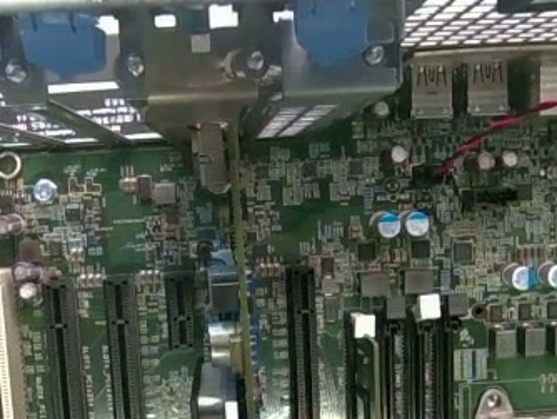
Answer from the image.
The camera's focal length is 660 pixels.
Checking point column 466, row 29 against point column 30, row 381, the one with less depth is point column 466, row 29.
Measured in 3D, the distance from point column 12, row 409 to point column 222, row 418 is 3.6 in.
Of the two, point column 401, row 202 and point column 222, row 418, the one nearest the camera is point column 222, row 418.
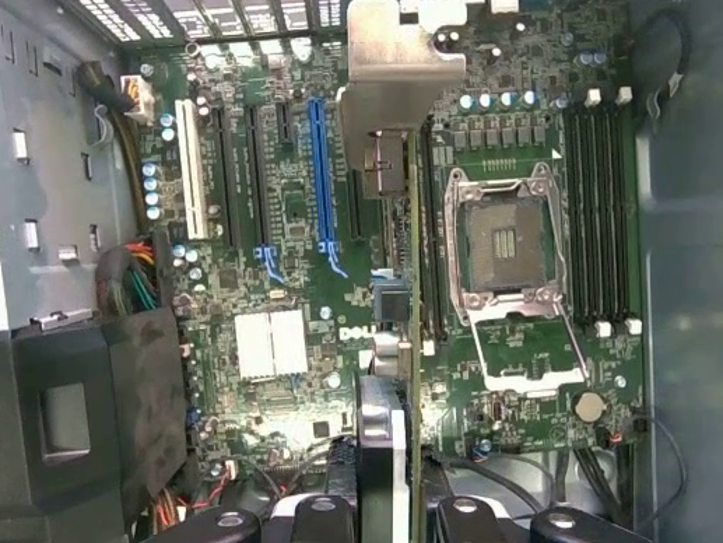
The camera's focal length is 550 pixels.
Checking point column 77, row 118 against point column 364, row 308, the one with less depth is point column 77, row 118.
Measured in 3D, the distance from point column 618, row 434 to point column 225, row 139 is 12.6 in.
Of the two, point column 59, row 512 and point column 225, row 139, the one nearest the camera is point column 59, row 512.
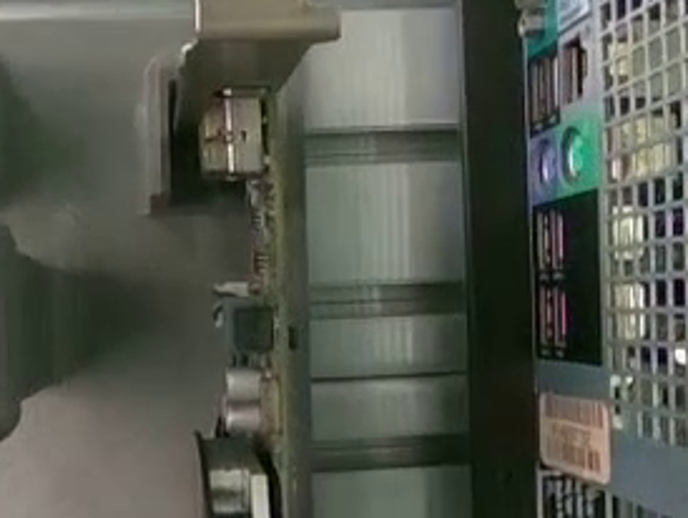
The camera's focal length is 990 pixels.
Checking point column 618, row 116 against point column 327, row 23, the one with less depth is point column 327, row 23.
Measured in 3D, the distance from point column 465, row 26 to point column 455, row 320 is 2.9 in.
